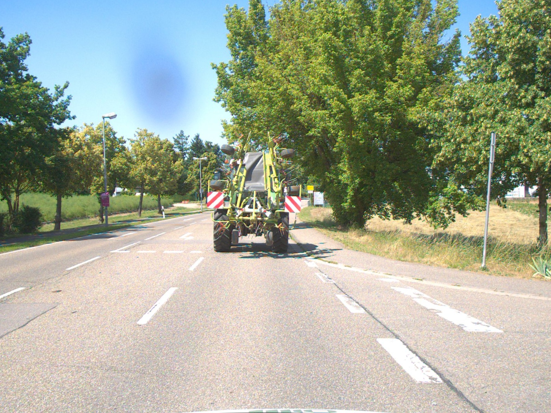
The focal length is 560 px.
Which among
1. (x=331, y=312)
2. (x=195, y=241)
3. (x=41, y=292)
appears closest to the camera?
(x=331, y=312)

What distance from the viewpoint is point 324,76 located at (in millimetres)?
22557

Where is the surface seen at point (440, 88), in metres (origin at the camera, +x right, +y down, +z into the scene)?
(7.51, -5.12, 25.38)

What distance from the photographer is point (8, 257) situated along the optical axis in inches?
583

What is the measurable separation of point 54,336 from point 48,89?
71.9 ft

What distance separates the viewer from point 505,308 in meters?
8.56

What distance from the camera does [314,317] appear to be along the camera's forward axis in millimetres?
7211

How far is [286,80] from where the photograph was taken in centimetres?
2635

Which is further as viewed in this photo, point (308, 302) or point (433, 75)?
point (433, 75)

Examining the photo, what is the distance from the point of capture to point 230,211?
1501 cm

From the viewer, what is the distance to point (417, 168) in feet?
84.8

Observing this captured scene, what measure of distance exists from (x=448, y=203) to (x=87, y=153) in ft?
78.6

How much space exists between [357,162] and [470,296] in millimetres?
15208

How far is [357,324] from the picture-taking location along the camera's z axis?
683 centimetres

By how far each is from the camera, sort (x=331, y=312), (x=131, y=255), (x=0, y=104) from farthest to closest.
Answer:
(x=0, y=104)
(x=131, y=255)
(x=331, y=312)

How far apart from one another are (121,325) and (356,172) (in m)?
19.0

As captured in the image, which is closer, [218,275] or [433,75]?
[218,275]

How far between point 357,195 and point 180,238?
394 inches

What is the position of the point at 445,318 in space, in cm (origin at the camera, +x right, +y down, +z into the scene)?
(227, 143, 749)

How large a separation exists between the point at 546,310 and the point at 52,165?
30.0 meters

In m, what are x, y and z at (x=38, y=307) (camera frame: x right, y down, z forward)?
(-3.37, 1.37, 7.85)

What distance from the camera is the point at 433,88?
26.7 meters

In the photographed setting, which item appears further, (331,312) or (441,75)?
(441,75)
